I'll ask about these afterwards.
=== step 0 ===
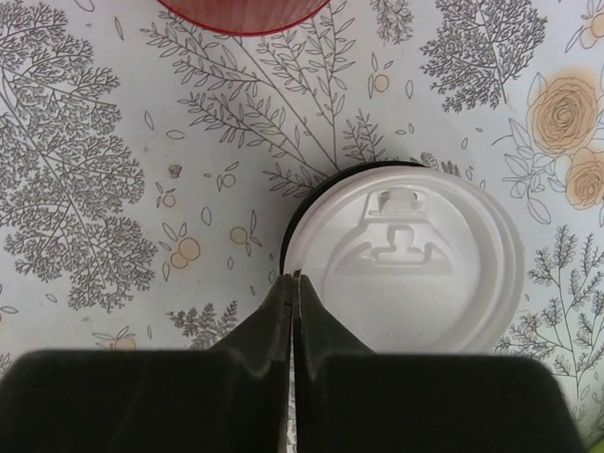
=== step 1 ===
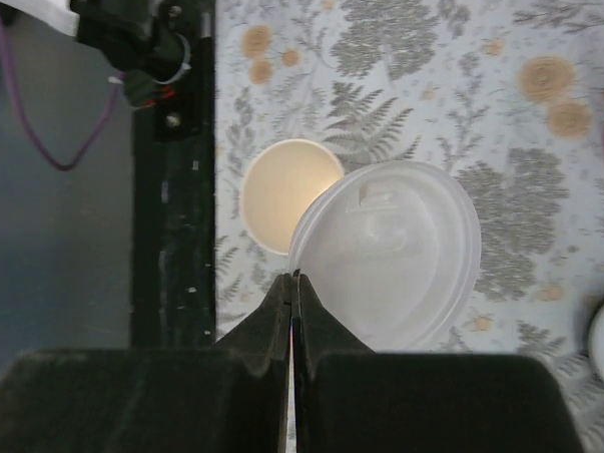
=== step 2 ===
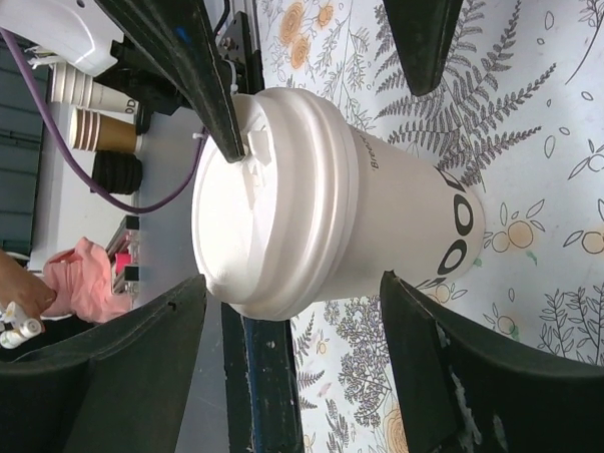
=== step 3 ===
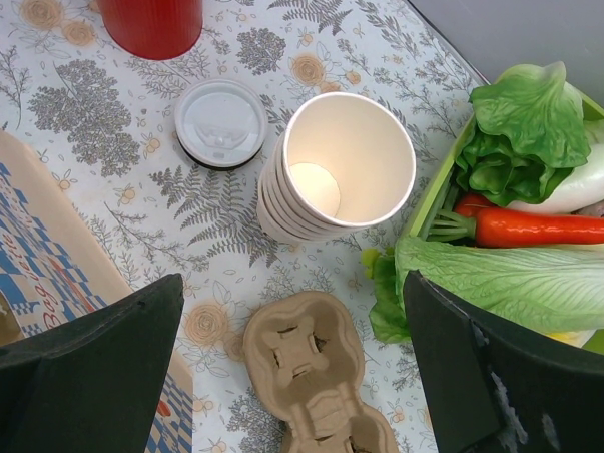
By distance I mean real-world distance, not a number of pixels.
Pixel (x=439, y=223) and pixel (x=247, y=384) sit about 26 centimetres from each other.
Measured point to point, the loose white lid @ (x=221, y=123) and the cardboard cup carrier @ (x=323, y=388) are 28 centimetres apart.
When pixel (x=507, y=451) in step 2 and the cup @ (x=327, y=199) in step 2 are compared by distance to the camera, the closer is pixel (x=507, y=451) in step 2.
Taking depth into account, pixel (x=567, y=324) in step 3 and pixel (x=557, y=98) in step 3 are 21 centimetres apart.
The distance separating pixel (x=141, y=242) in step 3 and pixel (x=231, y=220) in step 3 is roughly 9 centimetres.
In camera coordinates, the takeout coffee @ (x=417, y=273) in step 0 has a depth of 17 centimetres.
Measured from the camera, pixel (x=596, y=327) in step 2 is 16 centimetres away.
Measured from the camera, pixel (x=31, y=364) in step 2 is 6 centimetres away.
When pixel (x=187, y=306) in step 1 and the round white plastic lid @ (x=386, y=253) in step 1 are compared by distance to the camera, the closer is the round white plastic lid @ (x=386, y=253) in step 1.
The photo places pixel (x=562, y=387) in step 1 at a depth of 30 centimetres.
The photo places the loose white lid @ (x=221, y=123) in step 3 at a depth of 40 centimetres.
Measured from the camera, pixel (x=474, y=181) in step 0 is 20 centimetres away.
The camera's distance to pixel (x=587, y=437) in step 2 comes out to 5 centimetres.
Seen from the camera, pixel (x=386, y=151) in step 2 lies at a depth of 16 centimetres.
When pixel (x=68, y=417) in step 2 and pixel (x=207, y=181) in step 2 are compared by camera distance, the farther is pixel (x=207, y=181) in step 2.
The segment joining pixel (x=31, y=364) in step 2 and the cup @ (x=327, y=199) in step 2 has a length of 9 centimetres.
